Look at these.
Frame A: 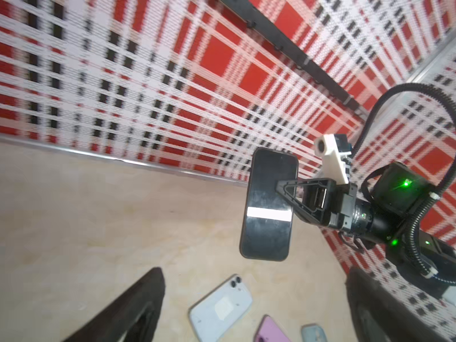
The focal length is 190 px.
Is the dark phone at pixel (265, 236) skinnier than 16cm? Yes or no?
yes
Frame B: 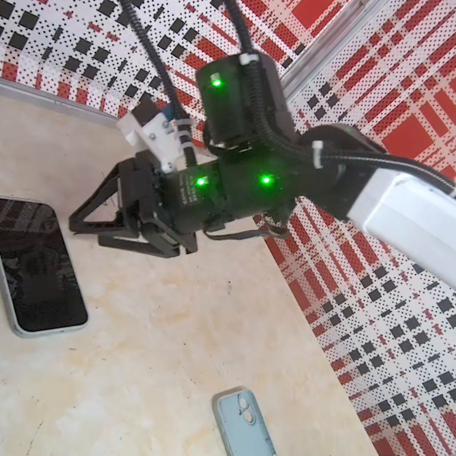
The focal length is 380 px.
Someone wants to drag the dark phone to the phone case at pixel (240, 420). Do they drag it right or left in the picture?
right
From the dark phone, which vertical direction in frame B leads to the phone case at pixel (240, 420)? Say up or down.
down
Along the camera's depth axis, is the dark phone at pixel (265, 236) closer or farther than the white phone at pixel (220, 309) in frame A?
closer
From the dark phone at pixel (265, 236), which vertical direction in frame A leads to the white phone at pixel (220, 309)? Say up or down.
down
